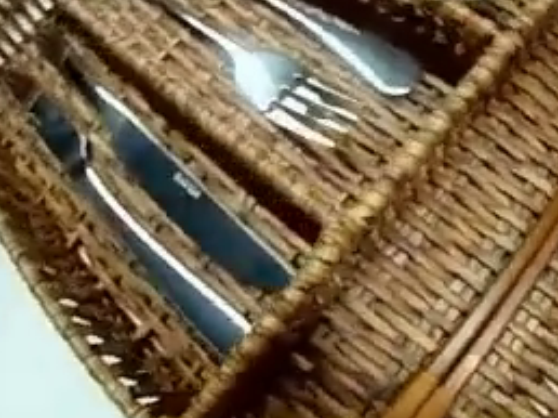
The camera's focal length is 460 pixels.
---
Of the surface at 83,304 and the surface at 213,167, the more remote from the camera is the surface at 213,167.
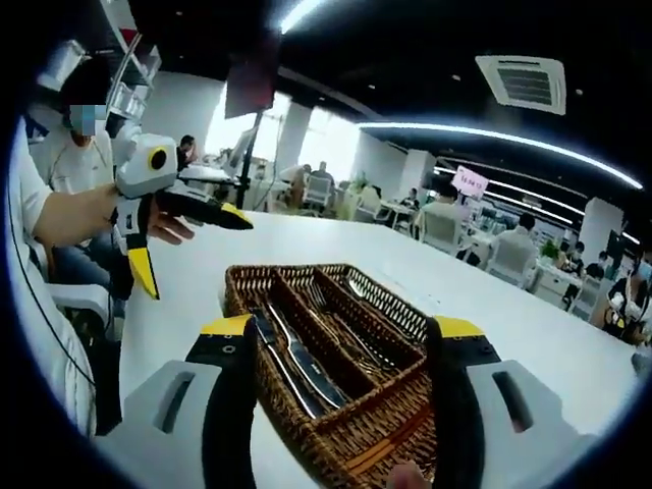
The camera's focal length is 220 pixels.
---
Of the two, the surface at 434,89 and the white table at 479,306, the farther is the surface at 434,89.
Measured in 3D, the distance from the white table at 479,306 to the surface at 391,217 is 393.7 cm.
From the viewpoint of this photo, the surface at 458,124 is 331.4 cm away.
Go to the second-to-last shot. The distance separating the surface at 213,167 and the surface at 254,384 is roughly 8.6 cm.
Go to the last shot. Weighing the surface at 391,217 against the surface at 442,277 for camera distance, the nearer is the surface at 442,277.
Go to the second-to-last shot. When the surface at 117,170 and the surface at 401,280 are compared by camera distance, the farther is the surface at 117,170.
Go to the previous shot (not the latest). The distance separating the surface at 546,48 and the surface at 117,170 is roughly 19.4 cm.
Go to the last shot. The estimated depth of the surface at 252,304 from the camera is 29.0 cm.
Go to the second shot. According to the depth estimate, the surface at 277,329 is 25.5 cm from the camera.
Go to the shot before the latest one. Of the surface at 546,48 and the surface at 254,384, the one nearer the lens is the surface at 254,384.
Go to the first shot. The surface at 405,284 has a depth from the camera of 15.4 cm.
